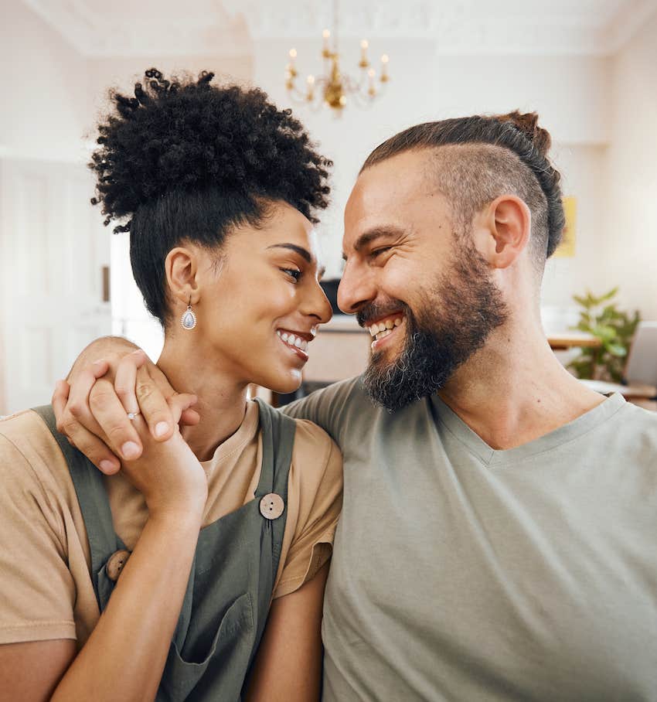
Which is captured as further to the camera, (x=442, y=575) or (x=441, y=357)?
(x=441, y=357)

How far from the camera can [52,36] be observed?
607 cm

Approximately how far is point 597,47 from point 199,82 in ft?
21.6

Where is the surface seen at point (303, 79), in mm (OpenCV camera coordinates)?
(-267, -2891, 6270)

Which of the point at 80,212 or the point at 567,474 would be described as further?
the point at 80,212

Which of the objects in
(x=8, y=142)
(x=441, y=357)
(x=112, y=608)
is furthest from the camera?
(x=8, y=142)

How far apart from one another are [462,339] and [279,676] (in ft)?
2.33

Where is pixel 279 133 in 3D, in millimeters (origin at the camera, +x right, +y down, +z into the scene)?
(-110, -489, 1325)

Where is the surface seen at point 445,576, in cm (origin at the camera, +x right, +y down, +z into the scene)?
(19, 37, 96)

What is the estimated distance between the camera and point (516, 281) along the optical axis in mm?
1264

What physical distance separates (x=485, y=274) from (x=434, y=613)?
660mm

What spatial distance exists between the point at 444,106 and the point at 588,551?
21.0 ft

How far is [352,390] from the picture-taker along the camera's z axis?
1378 mm

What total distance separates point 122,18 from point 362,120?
2846mm

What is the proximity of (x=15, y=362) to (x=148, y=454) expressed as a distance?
18.5 ft

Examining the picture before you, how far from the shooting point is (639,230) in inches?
237

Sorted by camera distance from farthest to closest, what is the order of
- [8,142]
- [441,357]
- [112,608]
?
[8,142]
[441,357]
[112,608]

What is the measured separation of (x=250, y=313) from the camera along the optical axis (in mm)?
1172

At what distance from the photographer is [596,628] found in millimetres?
837

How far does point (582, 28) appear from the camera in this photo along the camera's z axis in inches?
247

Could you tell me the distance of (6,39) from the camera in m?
5.28

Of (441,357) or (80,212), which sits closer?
(441,357)

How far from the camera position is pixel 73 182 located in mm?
6016
